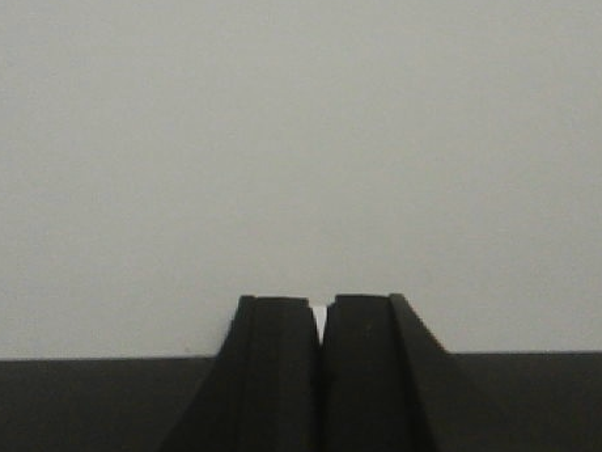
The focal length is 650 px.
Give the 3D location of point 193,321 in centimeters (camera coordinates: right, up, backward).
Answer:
(-14.3, -12.6, -88.0)

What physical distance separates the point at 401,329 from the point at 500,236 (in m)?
0.762

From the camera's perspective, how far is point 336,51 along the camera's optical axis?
0.785m

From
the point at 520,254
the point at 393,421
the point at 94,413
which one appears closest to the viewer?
the point at 393,421

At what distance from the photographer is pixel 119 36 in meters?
0.802

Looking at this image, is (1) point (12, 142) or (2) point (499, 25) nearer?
(2) point (499, 25)

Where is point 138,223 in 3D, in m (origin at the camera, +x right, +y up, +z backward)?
(-0.212, 0.004, -0.855)

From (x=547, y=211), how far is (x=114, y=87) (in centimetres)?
56.8

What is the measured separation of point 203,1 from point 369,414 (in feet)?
2.532

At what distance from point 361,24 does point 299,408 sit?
74.5cm

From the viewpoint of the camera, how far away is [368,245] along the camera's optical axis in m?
0.840

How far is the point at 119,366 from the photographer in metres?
0.861

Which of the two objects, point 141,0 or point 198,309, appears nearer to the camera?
point 141,0

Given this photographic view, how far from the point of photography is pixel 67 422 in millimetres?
735

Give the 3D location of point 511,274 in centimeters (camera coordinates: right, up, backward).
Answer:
(26.9, -6.2, -83.6)

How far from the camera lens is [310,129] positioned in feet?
2.656

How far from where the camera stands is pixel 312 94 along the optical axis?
2.623 feet

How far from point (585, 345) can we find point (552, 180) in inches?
8.74

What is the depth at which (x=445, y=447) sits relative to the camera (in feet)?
0.235

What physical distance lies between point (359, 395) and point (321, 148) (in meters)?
0.736

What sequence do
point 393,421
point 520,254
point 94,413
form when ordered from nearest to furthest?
point 393,421 → point 94,413 → point 520,254

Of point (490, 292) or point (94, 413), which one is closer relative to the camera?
point (94, 413)

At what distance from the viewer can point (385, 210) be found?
82.7 cm
